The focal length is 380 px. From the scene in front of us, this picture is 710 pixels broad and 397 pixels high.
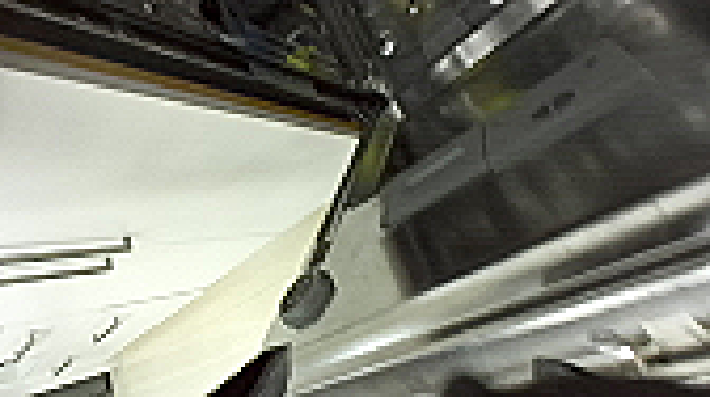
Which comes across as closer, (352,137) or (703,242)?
(703,242)

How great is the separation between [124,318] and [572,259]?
1419 millimetres

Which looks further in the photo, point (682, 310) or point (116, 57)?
point (116, 57)

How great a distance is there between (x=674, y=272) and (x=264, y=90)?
49.8 centimetres

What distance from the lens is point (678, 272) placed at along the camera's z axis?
167 millimetres

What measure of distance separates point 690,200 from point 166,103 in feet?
1.487

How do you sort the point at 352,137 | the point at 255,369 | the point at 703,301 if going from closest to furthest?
the point at 255,369
the point at 703,301
the point at 352,137

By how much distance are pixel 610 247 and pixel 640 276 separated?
27mm

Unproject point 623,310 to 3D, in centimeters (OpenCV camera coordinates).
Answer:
(12.6, 5.3, 17.8)

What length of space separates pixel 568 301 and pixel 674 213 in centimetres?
6.7

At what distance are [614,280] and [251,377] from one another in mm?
176

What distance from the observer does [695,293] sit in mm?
162

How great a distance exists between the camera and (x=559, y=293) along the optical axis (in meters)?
0.204

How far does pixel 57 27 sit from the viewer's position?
0.351 metres

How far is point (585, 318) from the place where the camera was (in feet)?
0.615

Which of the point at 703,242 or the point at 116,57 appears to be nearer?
the point at 703,242

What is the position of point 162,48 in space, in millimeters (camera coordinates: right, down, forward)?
(-211, -166, 421)

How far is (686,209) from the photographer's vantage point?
0.185m

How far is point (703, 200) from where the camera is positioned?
0.176m

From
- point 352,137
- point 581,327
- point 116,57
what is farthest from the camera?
point 352,137

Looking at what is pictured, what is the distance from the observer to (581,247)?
0.212 metres

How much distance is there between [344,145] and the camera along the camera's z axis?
28.72 inches

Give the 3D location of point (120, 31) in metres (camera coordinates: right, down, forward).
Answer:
(-0.240, -0.172, 0.392)
